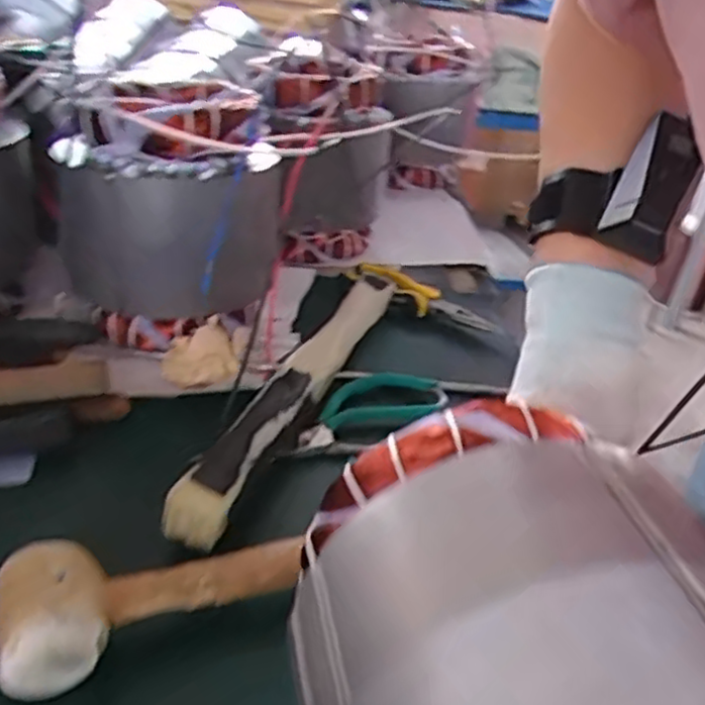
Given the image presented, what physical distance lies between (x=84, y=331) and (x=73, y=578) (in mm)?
270

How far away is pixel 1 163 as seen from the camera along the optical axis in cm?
51.7

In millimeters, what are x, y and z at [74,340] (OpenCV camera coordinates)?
(-205, -9, 539)

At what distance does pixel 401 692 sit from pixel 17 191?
0.49 meters

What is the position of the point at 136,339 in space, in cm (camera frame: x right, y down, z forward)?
(-16.1, -0.9, 54.4)

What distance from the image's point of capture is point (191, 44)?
1292 mm

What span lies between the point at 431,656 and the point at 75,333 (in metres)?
0.42

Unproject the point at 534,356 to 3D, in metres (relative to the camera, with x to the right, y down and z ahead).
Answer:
(0.087, 0.002, 0.350)

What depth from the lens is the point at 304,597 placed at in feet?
0.79

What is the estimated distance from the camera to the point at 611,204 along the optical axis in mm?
338

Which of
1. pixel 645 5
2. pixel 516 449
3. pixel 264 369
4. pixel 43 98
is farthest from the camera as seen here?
pixel 43 98

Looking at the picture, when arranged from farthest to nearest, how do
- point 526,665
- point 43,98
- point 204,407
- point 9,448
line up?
1. point 43,98
2. point 204,407
3. point 9,448
4. point 526,665

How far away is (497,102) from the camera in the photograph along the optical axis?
1.85m

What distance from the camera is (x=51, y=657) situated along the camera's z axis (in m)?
0.29

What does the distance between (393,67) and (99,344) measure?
1.807 ft

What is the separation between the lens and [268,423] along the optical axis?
0.43 metres

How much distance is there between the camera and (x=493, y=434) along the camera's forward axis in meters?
0.26

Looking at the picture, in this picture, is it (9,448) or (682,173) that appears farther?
(9,448)

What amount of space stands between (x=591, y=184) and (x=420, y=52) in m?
0.61

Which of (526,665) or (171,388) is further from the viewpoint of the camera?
(171,388)

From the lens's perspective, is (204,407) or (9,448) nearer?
(9,448)

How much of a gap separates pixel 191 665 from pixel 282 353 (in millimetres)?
266

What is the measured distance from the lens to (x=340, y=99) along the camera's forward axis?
0.68 m
